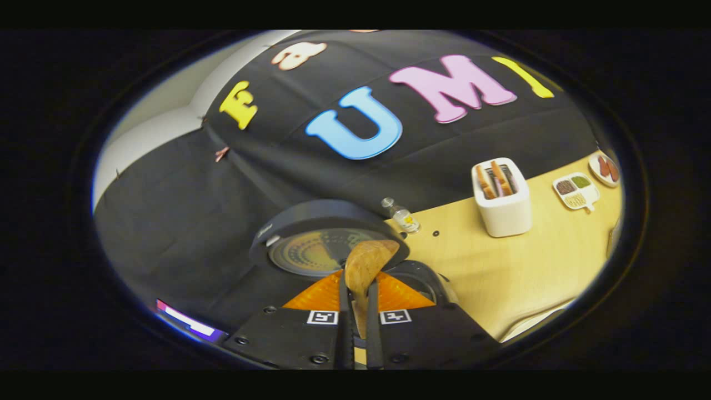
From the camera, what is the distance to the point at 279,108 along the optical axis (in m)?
0.531

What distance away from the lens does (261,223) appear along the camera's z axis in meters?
0.934

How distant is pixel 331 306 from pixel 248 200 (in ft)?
3.315

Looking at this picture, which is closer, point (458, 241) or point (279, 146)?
point (458, 241)

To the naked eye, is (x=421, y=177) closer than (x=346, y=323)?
No

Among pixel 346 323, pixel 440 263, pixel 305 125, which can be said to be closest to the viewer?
pixel 346 323

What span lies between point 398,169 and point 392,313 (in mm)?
636

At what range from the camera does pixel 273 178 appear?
78.1cm

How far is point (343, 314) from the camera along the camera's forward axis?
75mm

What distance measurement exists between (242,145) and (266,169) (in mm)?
242

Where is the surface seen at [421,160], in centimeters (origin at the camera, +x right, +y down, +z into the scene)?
(24.4, -22.1, 56.1)

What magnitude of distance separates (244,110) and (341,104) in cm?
55.1

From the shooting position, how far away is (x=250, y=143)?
26.57 inches

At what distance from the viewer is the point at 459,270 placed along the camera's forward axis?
1.160ft

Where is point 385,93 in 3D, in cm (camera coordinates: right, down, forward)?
(9.6, -44.7, 40.1)

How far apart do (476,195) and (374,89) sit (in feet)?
1.587

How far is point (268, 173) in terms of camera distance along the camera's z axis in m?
0.765

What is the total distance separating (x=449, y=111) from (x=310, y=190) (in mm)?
729

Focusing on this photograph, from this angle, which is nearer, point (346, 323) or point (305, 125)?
point (346, 323)

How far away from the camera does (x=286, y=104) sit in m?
0.515

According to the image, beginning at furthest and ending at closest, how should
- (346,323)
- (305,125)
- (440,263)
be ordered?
(305,125) > (440,263) > (346,323)

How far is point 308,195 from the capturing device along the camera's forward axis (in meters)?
0.822

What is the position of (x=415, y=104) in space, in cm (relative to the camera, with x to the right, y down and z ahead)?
(19.4, -39.9, 39.9)
